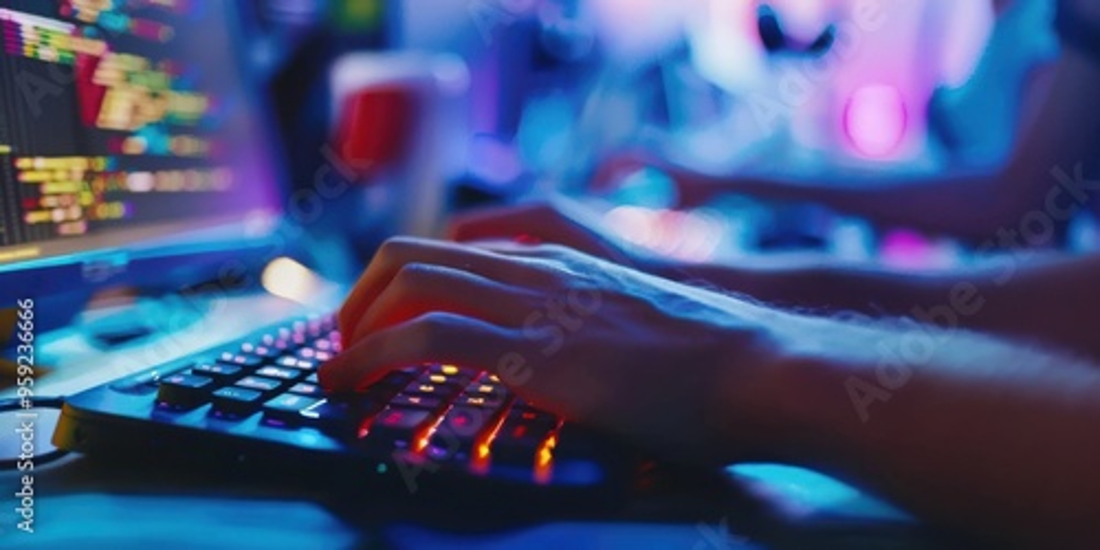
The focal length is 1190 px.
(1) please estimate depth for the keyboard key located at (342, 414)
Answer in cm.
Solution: 31
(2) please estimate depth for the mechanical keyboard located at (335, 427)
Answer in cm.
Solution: 31
